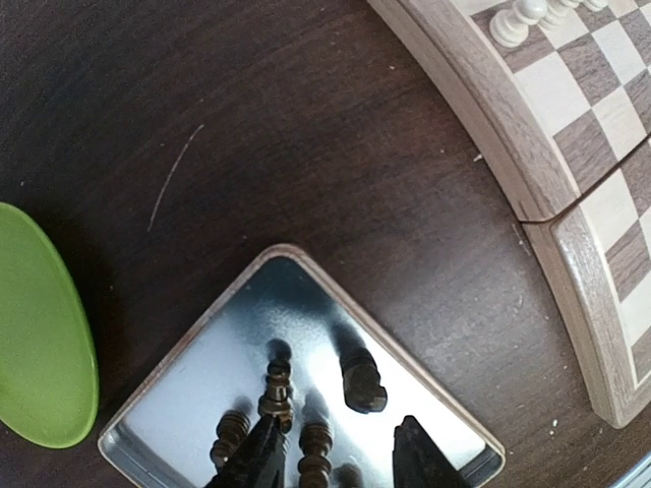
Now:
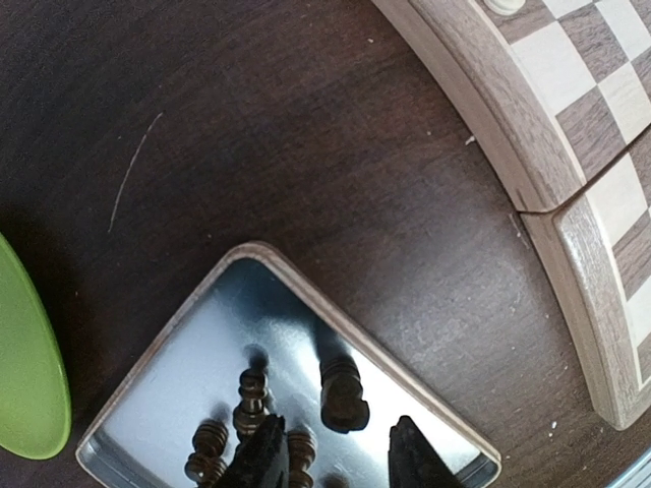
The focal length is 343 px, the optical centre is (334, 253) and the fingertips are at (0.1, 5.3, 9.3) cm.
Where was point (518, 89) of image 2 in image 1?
[520, 113]
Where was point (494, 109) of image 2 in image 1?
[499, 130]
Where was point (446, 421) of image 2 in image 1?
[454, 412]
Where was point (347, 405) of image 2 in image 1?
[368, 389]
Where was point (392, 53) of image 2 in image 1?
[410, 79]
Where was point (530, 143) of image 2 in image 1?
[530, 161]
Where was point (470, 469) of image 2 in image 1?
[475, 464]
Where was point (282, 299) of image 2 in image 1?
[310, 295]
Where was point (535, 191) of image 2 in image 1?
[534, 202]
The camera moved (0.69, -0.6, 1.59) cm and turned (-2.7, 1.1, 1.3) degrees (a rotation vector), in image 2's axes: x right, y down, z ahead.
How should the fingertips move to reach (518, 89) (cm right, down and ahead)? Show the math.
Match in image 1: (520, 113)
Lens distortion: too large to triangulate
Depth ≈ 9.7 cm
Right of the camera ≈ 6.3 cm
Down from the camera ≈ -5.6 cm
Offset = (right, down, depth) − fingertips = (6.3, -5.6, 9.7) − (0.1, 5.3, 9.3) = (6.2, -10.9, 0.4) cm
Between the fingers? no
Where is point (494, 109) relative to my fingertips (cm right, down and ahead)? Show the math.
Match in image 1: (499, 130)
Lens distortion: too large to triangulate
Depth ≈ 9.9 cm
Right of the camera ≈ 5.4 cm
Down from the camera ≈ -4.8 cm
Offset = (right, down, depth) − fingertips = (5.4, -4.8, 9.9) − (0.1, 5.3, 9.3) = (5.3, -10.1, 0.6) cm
Between the fingers? no
